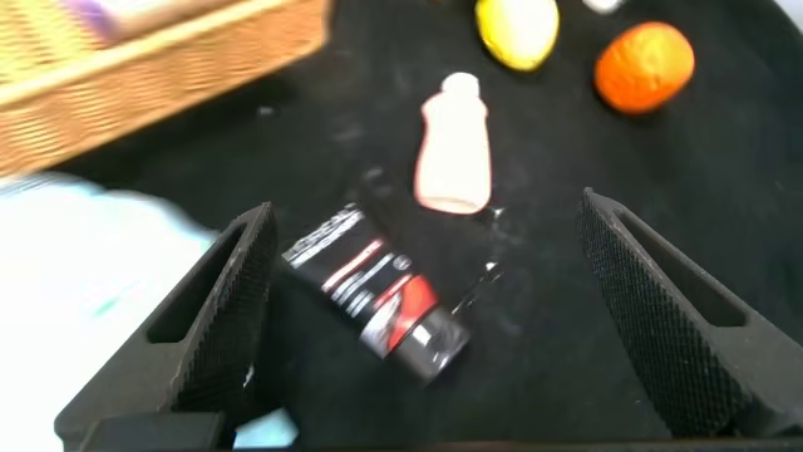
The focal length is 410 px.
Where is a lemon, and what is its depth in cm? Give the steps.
Location: (517, 23)
Edges: (481, 35), (556, 35)
Size in the image = 556 - 481 = 75 px
Physical size: about 6.4 cm
Distance from the camera = focal length * physical size / size in the image = 410 * 6.4 / 75 = 35.0 cm
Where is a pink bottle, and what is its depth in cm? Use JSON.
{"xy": [453, 171], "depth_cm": 28.8}
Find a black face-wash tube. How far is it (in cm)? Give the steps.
Location: (344, 259)
Edges: (317, 230), (447, 363)
Size in the image = sqrt((447 - 317)^2 + (363 - 230)^2) = 186 px
Physical size: about 11.6 cm
Distance from the camera = focal length * physical size / size in the image = 410 * 11.6 / 186 = 25.6 cm
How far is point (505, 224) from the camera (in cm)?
32.0
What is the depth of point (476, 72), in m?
0.362
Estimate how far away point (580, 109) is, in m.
0.388
